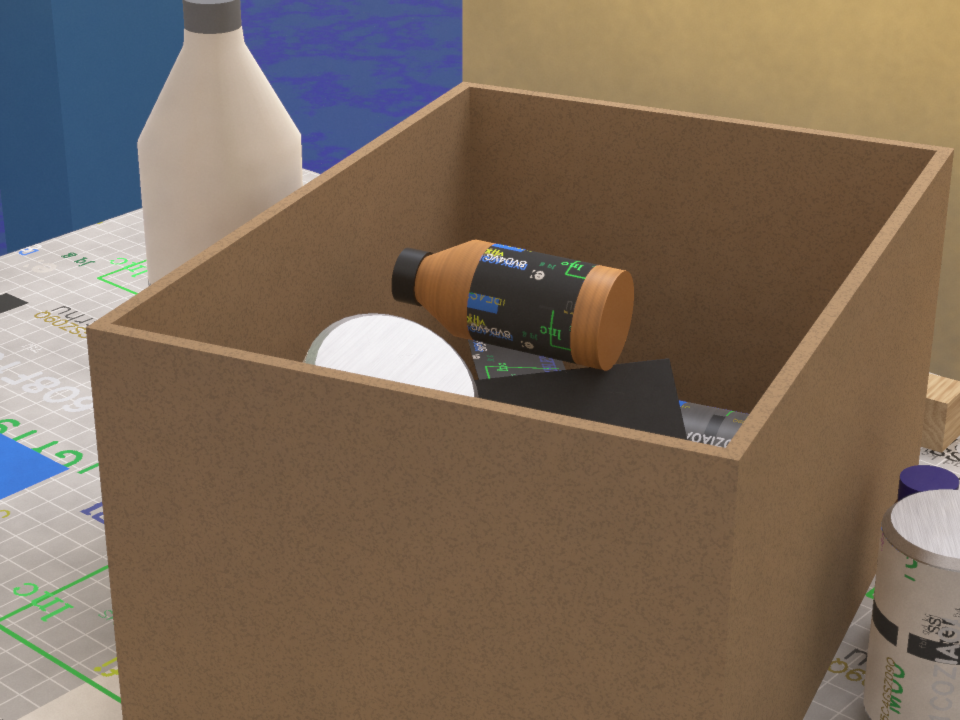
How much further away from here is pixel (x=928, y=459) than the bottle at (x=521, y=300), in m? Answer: 0.211
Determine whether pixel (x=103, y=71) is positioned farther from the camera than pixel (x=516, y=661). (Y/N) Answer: Y.
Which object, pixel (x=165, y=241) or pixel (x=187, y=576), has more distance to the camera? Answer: pixel (x=165, y=241)
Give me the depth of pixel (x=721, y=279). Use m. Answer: 1.154
